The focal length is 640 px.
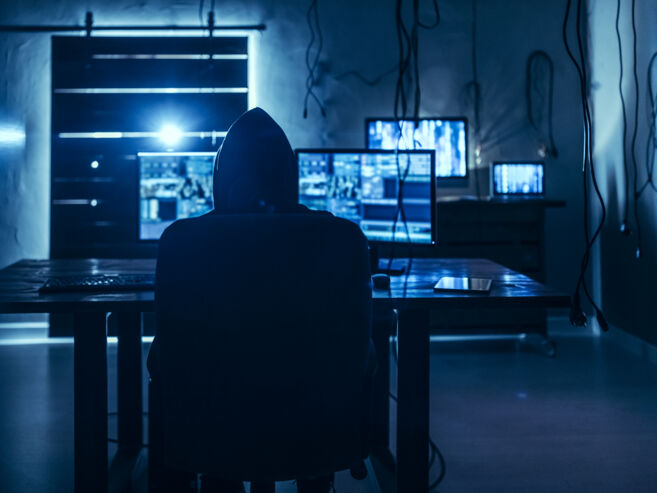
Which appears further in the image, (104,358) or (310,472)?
(104,358)

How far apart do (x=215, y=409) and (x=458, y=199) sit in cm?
320

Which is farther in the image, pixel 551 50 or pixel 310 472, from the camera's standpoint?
pixel 551 50

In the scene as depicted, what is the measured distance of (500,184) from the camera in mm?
4238

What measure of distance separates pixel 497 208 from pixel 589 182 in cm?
108

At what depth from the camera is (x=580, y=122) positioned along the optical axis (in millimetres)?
4601

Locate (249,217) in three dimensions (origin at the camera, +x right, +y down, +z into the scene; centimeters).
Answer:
(-13, -5, 102)

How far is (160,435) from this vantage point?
1.20m

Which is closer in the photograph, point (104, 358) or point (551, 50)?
point (104, 358)

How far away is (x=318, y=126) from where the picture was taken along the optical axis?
14.9ft

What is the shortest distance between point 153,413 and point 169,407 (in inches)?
4.5

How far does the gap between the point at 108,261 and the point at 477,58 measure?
3237mm

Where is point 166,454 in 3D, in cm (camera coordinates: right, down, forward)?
(-30, 39, 117)

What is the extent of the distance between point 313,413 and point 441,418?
5.59ft

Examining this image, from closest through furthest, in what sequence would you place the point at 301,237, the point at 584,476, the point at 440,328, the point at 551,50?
1. the point at 301,237
2. the point at 584,476
3. the point at 440,328
4. the point at 551,50

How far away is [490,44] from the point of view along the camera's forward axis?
455 cm

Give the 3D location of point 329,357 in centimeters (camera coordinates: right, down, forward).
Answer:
(0, 19, 110)

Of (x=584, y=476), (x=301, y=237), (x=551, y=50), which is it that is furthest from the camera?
(x=551, y=50)

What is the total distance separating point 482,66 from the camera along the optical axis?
4550mm

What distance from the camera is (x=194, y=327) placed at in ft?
3.50

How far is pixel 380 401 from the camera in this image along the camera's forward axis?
218 centimetres

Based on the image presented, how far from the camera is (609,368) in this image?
11.4 ft

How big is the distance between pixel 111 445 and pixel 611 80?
12.2 ft
